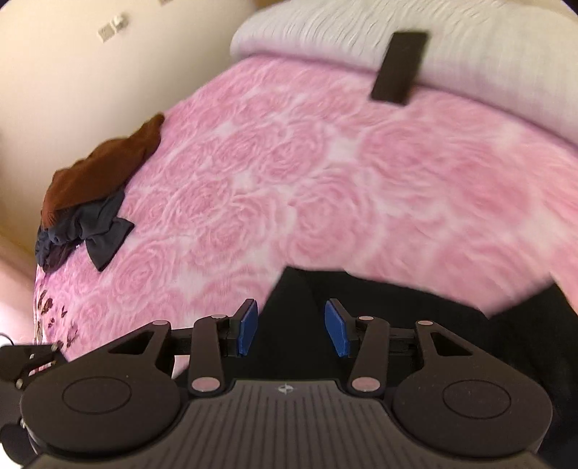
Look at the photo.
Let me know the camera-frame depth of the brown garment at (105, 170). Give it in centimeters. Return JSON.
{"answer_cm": 51}
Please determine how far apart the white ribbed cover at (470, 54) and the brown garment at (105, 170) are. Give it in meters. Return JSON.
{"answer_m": 0.74}
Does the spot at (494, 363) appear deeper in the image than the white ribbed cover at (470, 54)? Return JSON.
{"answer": false}
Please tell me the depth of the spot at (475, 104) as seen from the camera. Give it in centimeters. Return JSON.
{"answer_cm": 28}
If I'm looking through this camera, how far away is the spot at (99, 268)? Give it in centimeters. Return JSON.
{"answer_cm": 39}
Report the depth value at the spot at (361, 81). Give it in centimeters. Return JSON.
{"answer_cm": 42}
